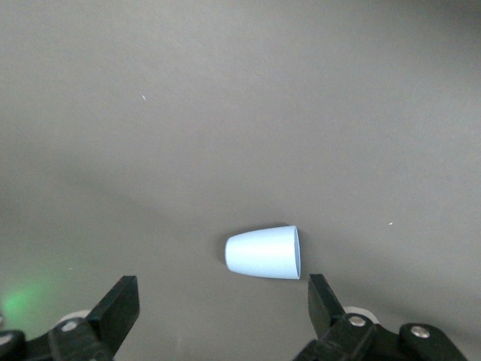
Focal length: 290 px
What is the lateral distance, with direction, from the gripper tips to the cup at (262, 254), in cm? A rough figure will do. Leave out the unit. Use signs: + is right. 4
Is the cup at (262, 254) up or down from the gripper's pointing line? down
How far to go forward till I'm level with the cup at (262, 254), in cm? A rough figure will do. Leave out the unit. 25
